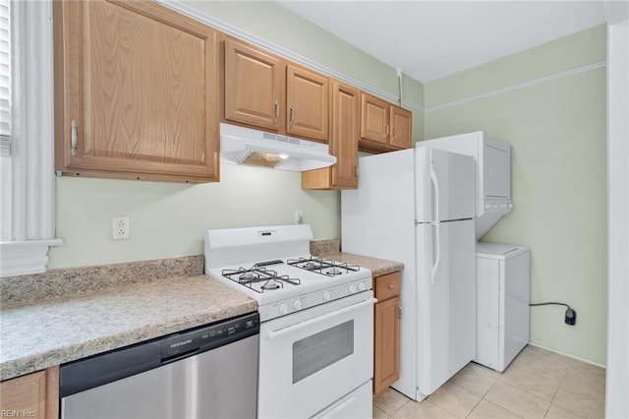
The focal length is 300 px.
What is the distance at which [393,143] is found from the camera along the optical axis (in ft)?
8.89

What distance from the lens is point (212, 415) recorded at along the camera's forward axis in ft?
3.90

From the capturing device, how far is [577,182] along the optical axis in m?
2.57

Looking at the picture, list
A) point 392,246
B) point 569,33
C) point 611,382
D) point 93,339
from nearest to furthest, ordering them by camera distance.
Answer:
point 93,339 → point 611,382 → point 392,246 → point 569,33

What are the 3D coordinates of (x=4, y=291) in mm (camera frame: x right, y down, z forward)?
(-1283, 340, 1247)

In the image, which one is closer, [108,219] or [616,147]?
[616,147]

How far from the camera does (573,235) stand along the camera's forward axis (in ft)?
8.50

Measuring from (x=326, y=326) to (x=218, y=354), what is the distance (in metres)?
0.58

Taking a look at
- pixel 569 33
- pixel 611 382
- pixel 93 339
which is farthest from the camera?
pixel 569 33

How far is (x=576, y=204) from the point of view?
8.44 ft

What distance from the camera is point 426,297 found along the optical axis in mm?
1997

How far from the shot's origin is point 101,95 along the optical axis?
1.24 meters

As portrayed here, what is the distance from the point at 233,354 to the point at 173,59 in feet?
4.44

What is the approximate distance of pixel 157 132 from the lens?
4.51 ft

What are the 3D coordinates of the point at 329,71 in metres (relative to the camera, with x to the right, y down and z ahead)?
(0.13, -1.16, 2.54)

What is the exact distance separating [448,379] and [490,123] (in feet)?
7.90

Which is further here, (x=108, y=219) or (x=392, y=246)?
(x=392, y=246)

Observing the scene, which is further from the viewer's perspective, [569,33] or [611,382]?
[569,33]

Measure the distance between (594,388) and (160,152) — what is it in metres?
3.24

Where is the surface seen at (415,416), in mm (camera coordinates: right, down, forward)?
(647, 1328, 1935)

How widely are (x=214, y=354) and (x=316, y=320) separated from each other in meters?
0.51

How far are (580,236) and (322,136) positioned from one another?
236 cm

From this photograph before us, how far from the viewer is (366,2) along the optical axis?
216cm
